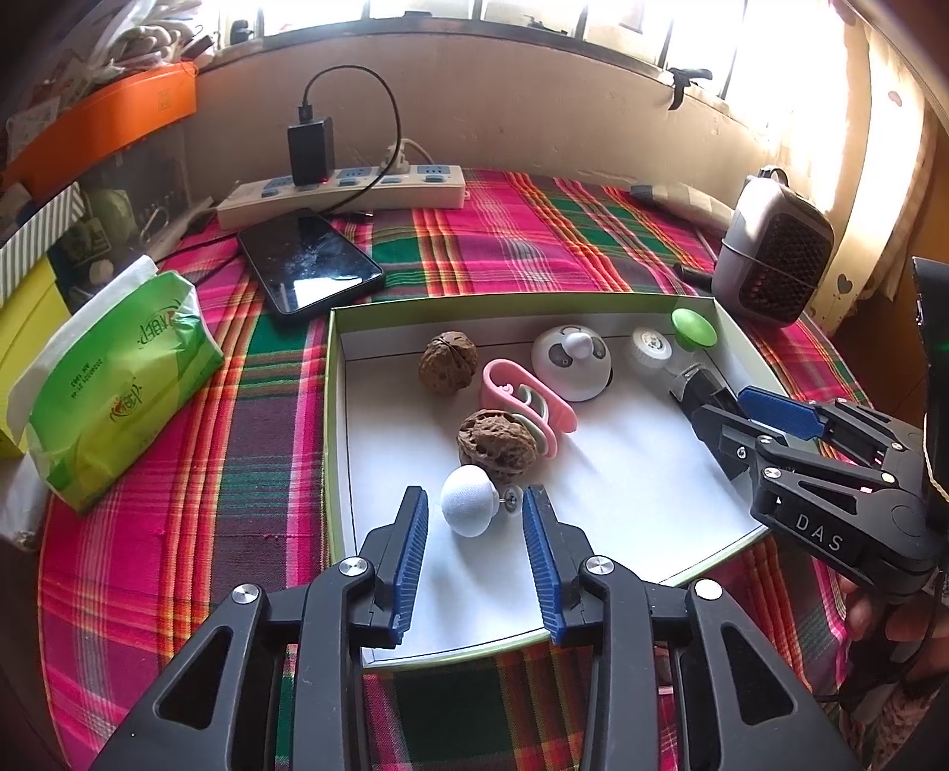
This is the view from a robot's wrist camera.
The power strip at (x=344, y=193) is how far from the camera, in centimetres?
28.0 cm.
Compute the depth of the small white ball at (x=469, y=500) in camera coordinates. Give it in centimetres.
12.0 cm.
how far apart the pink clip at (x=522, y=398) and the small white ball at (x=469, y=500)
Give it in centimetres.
6.0 cm.
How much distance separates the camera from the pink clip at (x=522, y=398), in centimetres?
16.2 cm.
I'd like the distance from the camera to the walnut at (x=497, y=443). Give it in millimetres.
131 mm.
